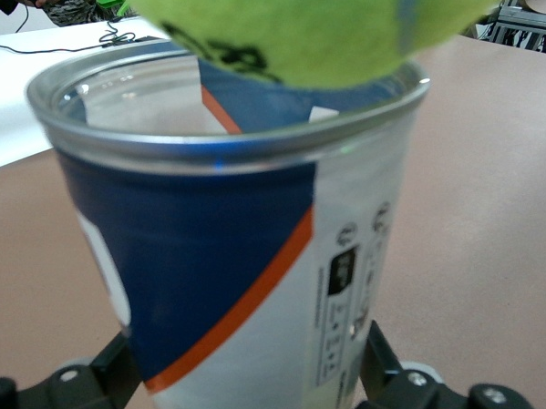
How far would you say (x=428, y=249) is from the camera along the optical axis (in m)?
0.326

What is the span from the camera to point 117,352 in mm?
120

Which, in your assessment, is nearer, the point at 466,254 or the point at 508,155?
the point at 466,254

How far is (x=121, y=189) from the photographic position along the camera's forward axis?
0.078 metres

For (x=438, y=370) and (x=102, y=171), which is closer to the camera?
(x=102, y=171)

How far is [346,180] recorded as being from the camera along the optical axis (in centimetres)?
8.7

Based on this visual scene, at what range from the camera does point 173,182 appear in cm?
7.3

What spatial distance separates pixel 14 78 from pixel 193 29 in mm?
764

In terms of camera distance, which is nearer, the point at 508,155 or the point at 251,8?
the point at 251,8

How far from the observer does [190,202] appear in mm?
83

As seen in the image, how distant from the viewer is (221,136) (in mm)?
72

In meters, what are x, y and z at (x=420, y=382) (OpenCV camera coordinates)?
(0.044, 0.053, 0.103)

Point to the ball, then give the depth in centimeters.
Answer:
(311,25), 7.7 centimeters

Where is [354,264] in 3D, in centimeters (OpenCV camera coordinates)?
(2.4, 1.8, 10.5)

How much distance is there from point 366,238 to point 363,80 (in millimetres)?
46

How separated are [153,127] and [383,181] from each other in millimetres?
113

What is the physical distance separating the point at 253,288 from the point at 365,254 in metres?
0.040

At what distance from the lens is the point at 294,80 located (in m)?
0.093
